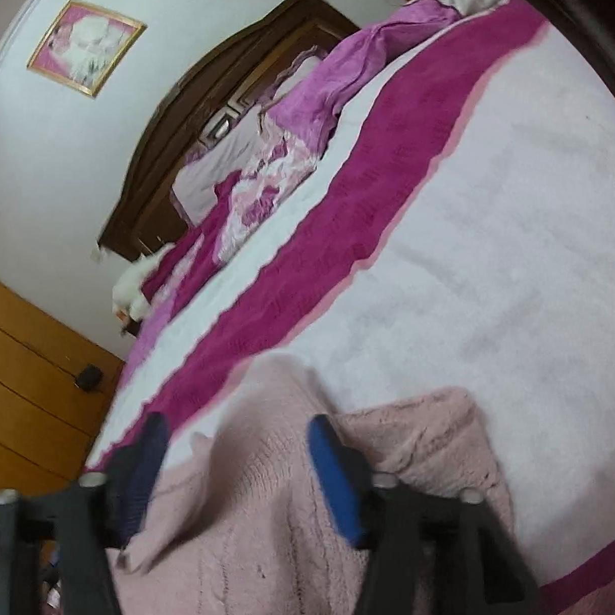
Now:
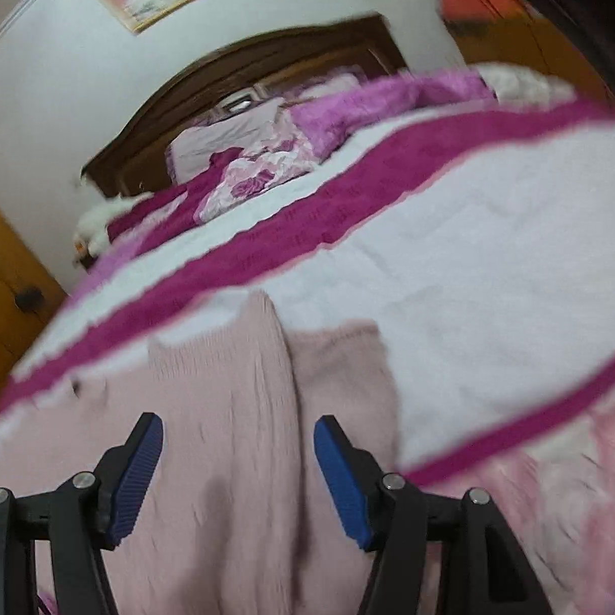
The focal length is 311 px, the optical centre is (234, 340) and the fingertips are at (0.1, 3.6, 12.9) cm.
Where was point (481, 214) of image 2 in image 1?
[544, 159]
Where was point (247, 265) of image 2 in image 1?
[279, 311]
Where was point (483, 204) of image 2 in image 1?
[541, 144]
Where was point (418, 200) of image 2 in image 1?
[454, 165]
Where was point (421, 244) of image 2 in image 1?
[483, 229]
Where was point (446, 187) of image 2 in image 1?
[479, 134]
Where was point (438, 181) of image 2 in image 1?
[465, 130]
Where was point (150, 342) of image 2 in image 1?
[195, 435]
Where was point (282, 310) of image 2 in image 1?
[329, 376]
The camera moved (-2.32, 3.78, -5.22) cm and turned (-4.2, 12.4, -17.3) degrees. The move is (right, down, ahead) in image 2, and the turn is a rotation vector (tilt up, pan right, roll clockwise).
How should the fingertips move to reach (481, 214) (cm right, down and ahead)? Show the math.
Same point in image 1: (544, 159)
Lens distortion: too large to triangulate
Depth by eye ≈ 13.8 cm
Right of the camera ≈ 15.7 cm
Down from the camera ≈ -8.0 cm
Offset = (right, down, depth) - fingertips = (15.7, -8.0, 13.8) - (0.1, 3.6, 12.9) = (15.6, -11.6, 0.9) cm
If I closed now, would that point be between the fingertips? no
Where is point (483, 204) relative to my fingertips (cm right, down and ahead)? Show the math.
Same point in image 1: (541, 144)
Lens distortion: too large to triangulate
Depth by eye ≈ 14.0 cm
Right of the camera ≈ 16.4 cm
Down from the camera ≈ -8.9 cm
Offset = (right, down, depth) - fingertips = (16.4, -8.9, 14.0) - (0.1, 3.6, 12.9) = (16.3, -12.5, 1.1) cm
If I closed now, would that point be between the fingertips? no
